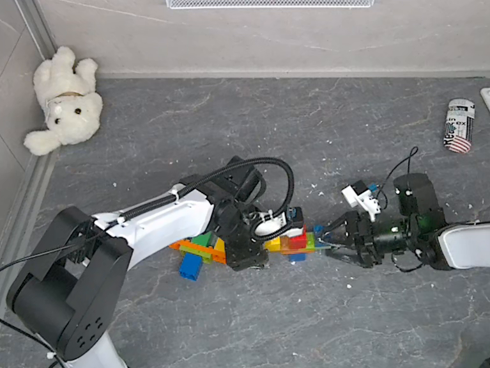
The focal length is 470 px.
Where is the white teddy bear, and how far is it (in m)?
(66, 90), 1.093 m
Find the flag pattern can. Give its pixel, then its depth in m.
(460, 111), 1.112 m
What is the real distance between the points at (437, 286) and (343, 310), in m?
0.188
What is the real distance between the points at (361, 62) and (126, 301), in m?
0.810
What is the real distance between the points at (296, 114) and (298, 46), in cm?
18.1
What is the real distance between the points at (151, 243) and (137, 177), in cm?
51.8
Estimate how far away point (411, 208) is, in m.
0.785
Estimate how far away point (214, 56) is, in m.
1.228
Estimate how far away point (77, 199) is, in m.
1.003
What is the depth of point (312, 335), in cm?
82.9
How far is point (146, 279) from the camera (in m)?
0.895
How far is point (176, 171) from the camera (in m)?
1.052
